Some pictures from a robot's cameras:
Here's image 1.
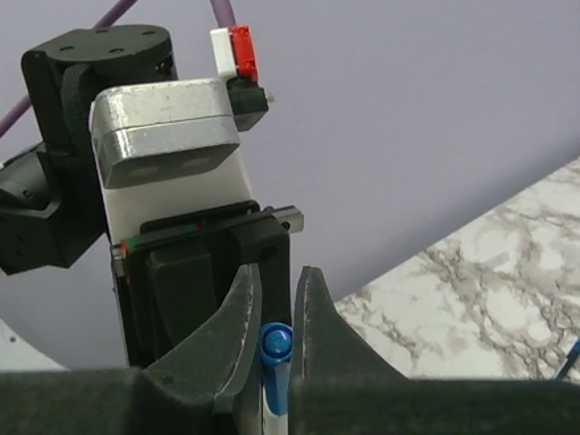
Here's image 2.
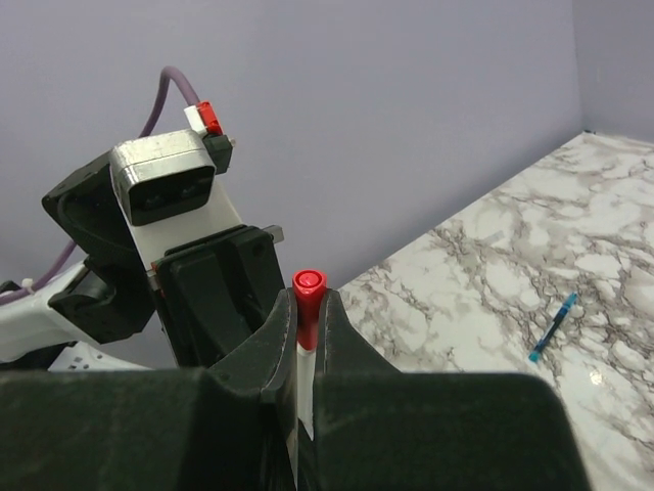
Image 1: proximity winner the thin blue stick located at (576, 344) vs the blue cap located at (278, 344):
the blue cap
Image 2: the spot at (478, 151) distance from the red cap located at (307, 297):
72.6cm
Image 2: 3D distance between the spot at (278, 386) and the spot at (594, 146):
86.3cm
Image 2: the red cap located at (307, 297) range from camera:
12.9cm
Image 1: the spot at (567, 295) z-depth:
58.0cm
